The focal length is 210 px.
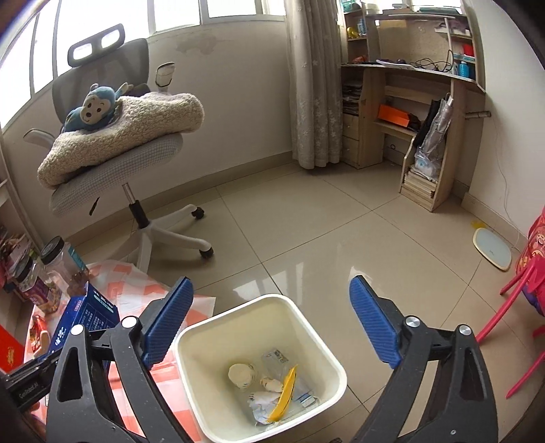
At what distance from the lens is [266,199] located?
1139 millimetres

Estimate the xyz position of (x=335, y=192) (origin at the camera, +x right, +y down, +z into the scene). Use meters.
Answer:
(0.346, -0.168, 1.125)

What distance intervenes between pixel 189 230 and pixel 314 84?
104.3 centimetres

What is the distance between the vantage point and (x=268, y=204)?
42.84 inches

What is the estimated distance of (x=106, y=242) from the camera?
1004 millimetres

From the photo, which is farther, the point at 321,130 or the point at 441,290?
the point at 321,130

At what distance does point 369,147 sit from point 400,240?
784 mm

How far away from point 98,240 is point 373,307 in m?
1.522

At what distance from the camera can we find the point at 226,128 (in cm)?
120.3

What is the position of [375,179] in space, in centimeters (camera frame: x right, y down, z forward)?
(65.0, -27.4, 120.2)

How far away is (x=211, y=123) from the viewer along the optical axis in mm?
1143

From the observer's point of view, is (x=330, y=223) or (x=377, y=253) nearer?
(x=377, y=253)

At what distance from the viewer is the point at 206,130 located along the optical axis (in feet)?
3.775

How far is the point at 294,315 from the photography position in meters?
0.328

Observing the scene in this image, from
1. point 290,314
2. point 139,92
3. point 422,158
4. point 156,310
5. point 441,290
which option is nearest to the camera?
point 156,310

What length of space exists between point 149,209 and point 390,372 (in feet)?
4.833

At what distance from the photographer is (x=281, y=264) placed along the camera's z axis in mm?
767
